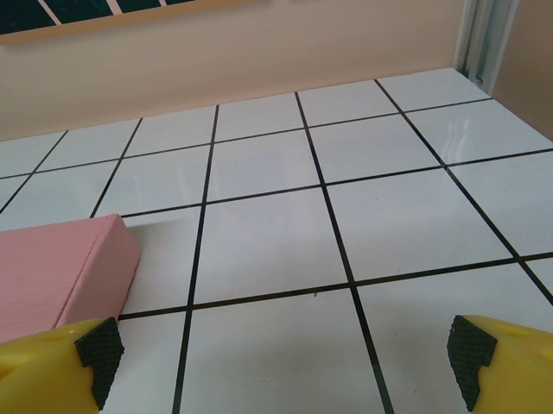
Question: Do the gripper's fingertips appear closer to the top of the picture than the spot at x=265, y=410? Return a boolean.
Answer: true

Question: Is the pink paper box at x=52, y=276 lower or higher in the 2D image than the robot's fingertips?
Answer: higher

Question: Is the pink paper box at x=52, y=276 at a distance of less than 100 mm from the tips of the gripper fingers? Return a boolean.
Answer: false

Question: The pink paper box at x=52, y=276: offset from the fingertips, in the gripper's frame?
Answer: 125 mm to the left / 43 mm down / 82 mm forward

